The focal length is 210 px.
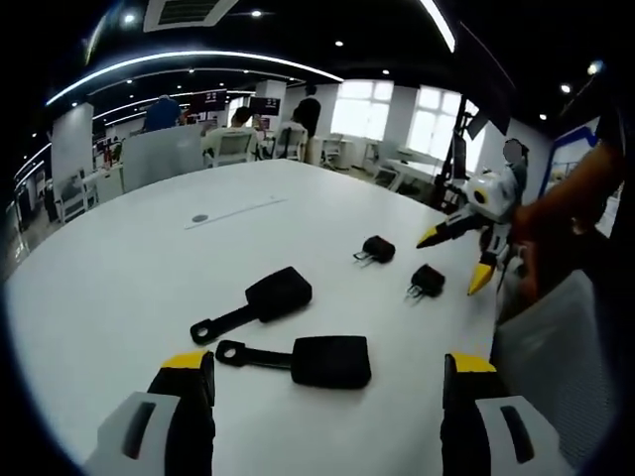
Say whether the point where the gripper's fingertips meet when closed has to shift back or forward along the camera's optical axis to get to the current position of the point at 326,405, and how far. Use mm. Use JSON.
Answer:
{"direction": "forward", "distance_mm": 45}

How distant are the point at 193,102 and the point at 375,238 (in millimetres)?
3557

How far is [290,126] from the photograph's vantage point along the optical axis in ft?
8.124

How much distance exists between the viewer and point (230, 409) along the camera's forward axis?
139 millimetres

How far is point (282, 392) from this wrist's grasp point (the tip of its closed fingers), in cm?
10.0

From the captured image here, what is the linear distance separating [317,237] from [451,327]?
292 millimetres

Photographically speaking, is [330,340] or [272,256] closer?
[330,340]

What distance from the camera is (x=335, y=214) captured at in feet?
1.707

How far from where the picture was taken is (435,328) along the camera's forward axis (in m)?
0.252

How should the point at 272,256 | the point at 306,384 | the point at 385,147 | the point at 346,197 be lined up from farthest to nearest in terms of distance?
1. the point at 385,147
2. the point at 346,197
3. the point at 272,256
4. the point at 306,384

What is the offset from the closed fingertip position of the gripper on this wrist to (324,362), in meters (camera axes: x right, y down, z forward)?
(-0.007, 0.040, 0.059)

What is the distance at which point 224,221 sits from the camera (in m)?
0.420

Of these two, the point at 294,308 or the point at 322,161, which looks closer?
the point at 294,308

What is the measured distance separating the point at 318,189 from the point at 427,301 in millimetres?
512

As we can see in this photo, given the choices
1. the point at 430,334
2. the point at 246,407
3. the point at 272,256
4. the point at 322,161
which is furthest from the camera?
the point at 322,161

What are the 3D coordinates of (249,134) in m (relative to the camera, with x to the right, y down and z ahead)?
(-0.944, -1.450, 2.084)

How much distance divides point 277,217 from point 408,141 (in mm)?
4583

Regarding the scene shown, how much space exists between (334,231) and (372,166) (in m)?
4.697

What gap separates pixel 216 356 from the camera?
17.8 cm

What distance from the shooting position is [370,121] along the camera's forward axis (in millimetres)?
4204

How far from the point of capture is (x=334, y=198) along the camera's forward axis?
61.8cm

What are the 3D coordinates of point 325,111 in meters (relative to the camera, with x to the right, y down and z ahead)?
(-0.068, -3.939, 4.773)

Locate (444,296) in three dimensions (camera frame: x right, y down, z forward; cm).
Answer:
(19.7, 6.9, 31.2)

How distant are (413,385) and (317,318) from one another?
0.140 meters

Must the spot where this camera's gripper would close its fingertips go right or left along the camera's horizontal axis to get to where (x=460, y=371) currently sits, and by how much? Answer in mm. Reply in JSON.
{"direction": "right", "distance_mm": 59}

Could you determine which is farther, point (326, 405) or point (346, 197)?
point (346, 197)

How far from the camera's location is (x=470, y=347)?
224mm
